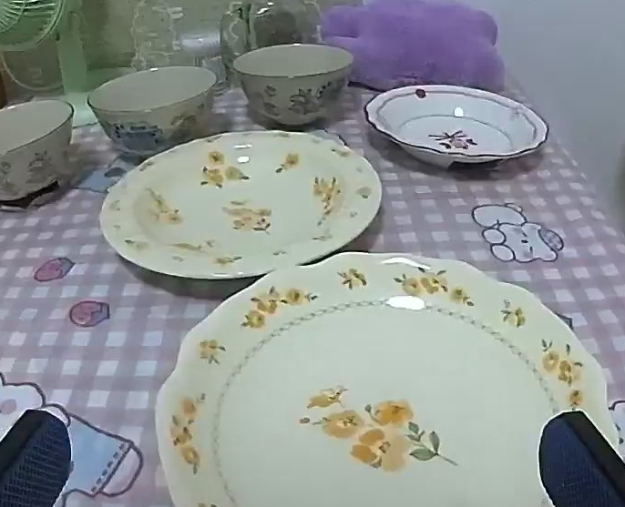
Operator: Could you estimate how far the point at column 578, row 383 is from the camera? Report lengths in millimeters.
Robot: 255 mm
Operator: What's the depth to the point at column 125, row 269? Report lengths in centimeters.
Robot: 39.0 cm
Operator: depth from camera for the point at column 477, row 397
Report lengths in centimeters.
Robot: 27.8 cm
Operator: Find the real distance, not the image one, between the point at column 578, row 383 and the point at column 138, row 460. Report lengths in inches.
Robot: 8.9 in
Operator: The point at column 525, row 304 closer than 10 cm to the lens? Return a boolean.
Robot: false
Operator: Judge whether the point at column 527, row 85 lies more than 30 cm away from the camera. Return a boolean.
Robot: true
